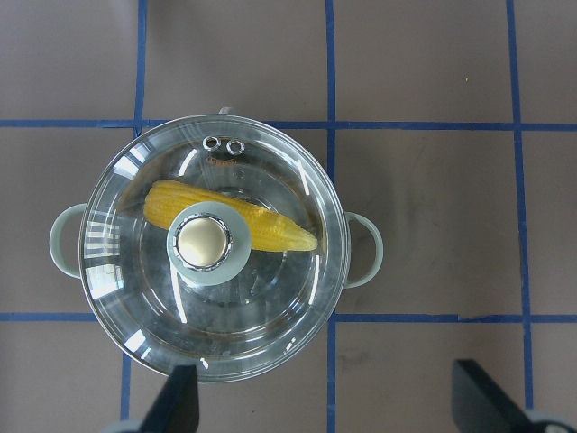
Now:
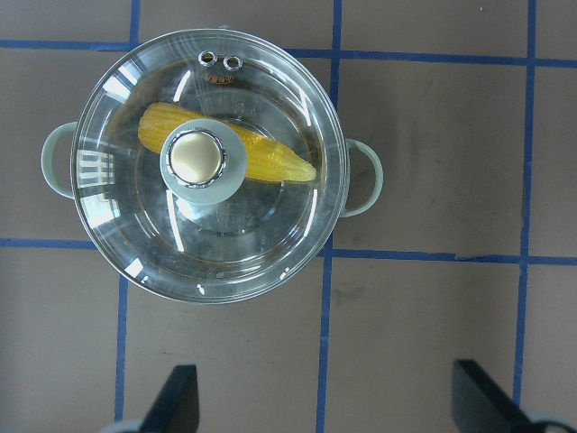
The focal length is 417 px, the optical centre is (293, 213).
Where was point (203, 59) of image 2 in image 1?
[207, 144]
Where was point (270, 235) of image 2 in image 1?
[274, 304]
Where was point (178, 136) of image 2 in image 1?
[185, 221]
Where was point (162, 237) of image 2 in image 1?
[166, 314]
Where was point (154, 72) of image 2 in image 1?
[162, 153]
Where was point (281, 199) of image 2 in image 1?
[284, 269]
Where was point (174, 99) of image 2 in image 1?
[179, 174]
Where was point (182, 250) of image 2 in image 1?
[185, 321]
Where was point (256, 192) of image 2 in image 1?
[258, 262]
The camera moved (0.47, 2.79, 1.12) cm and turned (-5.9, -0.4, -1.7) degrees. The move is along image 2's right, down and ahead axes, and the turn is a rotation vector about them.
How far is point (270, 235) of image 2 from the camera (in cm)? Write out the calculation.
Same point in image 1: (274, 304)
Lens distortion: small
With the camera's turn undone = (274, 304) rotated by (5.9, 0.4, 1.7) degrees = (275, 259)
Shift in y = 259 − 235 = 24 px
Pixels from centre = 259 − 213 = 46 px
Depth = (focal length × move down − pixels from centre × move ahead) ÷ shift = (417 × 2.79 − 46 × 1.12) ÷ 24 = (1163.43 − 51.52) ÷ 24 = 1111.91 ÷ 24 = 46.3 cm
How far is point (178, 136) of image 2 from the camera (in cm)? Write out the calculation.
Same point in image 1: (185, 221)
Lens distortion: small
With the camera's turn undone = (185, 221) rotated by (5.9, 0.4, 1.7) degrees = (188, 175)
Shift in y = 175 − 136 = 39 px
Pixels from centre = 175 − 213 = -38 px
Depth = (focal length × move down − pixels from centre × move ahead) ÷ shift = (417 × 2.79 − (-38) × 1.12) ÷ 39 = (1163.43 − (-42.56)) ÷ 39 = 1205.99 ÷ 39 = 30.9 cm
